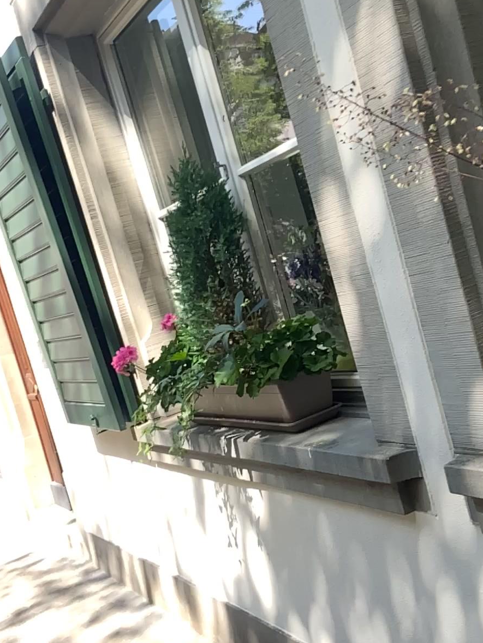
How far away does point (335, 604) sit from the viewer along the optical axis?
2359 mm

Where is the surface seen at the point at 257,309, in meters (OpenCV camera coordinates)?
(0.05, -0.04, 2.69)

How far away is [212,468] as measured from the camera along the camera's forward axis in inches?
109

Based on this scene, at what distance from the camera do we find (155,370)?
9.00 ft

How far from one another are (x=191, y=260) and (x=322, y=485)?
789 mm

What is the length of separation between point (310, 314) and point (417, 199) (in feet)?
3.65

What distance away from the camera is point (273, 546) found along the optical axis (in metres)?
2.61

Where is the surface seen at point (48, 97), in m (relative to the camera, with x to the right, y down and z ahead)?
(-0.72, -0.84, 3.32)

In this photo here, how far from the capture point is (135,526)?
154 inches

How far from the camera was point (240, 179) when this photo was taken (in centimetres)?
277

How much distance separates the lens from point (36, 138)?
3.41 meters

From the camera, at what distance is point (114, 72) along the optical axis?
3285 millimetres

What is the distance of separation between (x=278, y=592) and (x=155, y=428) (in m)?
0.63

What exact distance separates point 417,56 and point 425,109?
1.16 feet

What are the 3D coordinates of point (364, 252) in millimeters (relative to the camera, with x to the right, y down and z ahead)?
(256, -144, 1821)

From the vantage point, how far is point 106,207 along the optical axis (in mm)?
3310

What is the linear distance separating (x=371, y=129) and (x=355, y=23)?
272 mm
